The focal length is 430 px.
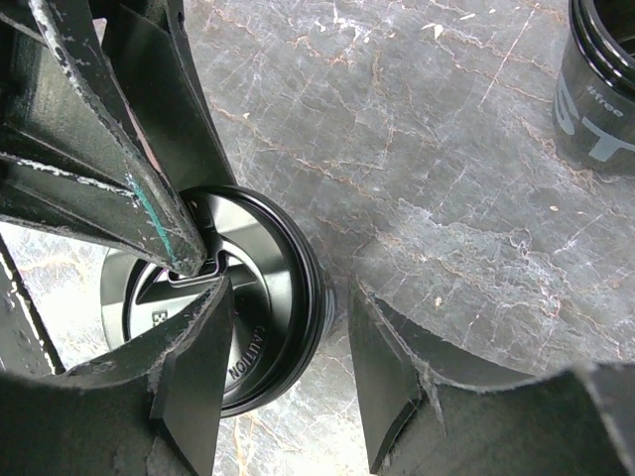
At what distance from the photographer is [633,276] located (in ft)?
0.685

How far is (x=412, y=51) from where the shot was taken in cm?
25.9

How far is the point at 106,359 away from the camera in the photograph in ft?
0.260

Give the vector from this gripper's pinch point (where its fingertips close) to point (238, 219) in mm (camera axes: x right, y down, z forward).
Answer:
(-19, -24, 6)

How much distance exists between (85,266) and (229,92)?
16.1 cm

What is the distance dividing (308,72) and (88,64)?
0.183 meters

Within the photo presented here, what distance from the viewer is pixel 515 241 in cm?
22.5

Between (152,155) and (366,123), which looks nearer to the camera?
(152,155)

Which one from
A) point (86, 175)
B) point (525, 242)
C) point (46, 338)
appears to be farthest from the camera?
point (46, 338)

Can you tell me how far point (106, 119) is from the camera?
0.119 metres

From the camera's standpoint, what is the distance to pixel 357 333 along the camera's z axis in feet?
0.407

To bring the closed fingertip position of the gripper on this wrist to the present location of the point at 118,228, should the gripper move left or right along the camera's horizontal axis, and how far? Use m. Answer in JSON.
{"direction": "left", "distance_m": 0.059}

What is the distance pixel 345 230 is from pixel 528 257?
0.096 meters

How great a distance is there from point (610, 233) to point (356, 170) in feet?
0.432

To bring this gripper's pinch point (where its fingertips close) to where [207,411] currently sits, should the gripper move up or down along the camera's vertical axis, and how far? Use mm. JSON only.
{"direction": "down", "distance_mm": 24}

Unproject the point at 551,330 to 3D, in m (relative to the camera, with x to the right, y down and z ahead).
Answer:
(0.114, 0.045, 0.214)

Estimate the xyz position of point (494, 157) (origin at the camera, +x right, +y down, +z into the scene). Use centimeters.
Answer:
(9.5, -4.3, 23.5)

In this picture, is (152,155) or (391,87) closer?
(152,155)

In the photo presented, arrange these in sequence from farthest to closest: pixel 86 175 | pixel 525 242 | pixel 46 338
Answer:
pixel 46 338
pixel 525 242
pixel 86 175

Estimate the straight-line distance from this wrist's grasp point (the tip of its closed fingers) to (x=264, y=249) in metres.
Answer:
0.016

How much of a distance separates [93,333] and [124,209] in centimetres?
18.9

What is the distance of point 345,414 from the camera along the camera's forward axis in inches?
9.20

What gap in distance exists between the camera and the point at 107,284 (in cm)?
15.9

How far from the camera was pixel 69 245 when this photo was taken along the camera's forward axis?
1.010ft

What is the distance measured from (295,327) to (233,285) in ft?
0.086

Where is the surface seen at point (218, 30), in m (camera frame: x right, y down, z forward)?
(-0.071, -0.149, 0.303)

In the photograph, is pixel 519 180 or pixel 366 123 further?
pixel 366 123
